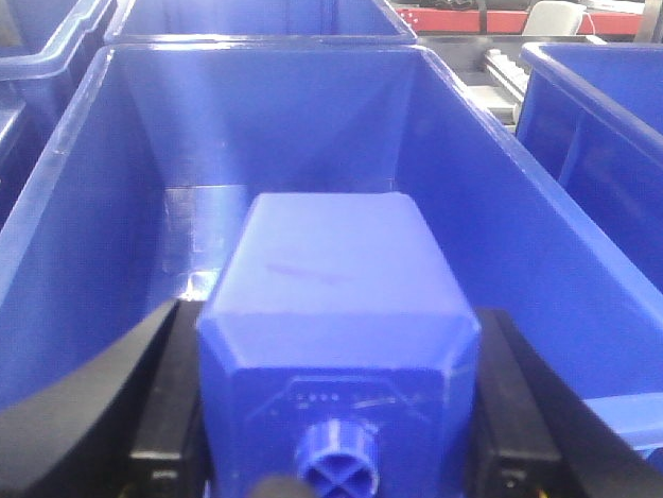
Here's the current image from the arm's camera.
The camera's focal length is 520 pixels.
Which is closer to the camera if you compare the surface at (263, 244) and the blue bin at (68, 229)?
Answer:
Looks like the surface at (263, 244).
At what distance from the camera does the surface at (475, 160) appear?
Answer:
Estimated at 0.455 meters.
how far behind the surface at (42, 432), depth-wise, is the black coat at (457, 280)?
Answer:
I can't answer that: there isn't a black coat in the photo.
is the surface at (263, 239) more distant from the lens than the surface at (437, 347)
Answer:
Yep.
